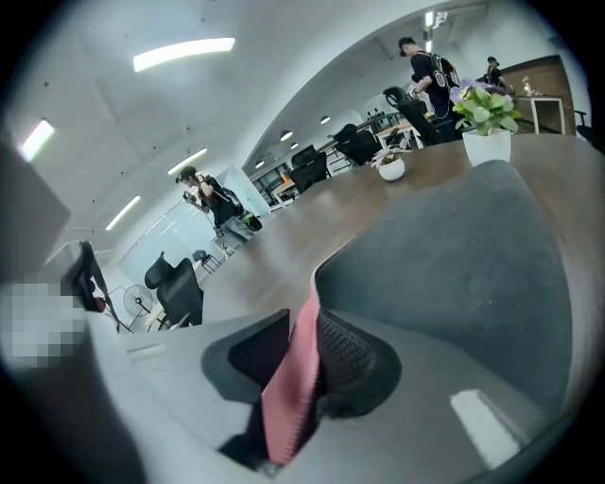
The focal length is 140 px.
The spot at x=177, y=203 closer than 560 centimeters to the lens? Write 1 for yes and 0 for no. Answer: 1
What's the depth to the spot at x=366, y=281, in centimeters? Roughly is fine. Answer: 13 centimeters from the camera.
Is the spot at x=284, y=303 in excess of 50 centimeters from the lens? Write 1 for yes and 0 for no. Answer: 0
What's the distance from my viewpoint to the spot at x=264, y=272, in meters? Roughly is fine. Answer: Looks like 0.33 meters.
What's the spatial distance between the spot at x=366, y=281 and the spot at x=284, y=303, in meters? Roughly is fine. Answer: Just about 0.14 meters.
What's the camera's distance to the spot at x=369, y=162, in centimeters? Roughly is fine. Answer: The spot at x=369, y=162 sits about 144 centimeters away.
